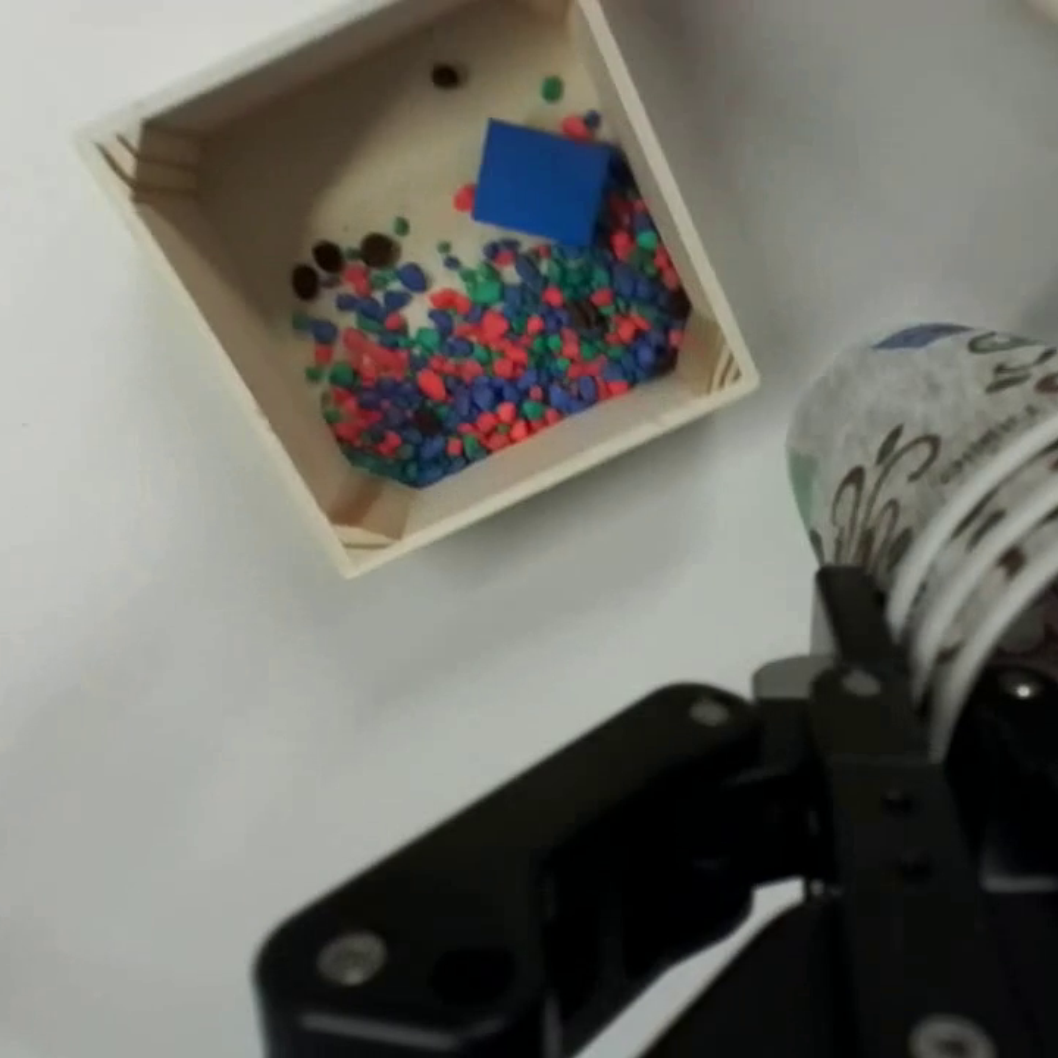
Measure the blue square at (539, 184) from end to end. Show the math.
True size ≈ 3.8 cm
Edges: (478, 171), (604, 199)
Size in pixels = √((604 - 478)² + (199 - 171)²) = 129 px
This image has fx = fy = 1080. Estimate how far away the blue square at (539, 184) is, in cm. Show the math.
Distance from the camera = focal length · true size / size in pixels = 1080 · 3.8 / 129 = 31.8 cm
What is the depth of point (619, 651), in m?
0.396
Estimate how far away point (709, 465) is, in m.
0.377
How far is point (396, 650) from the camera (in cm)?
38.4
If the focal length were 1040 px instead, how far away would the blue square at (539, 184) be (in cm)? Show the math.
Distance from the camera = focal length · true size / size in pixels = 1040 · 3.8 / 129 = 30.6 cm
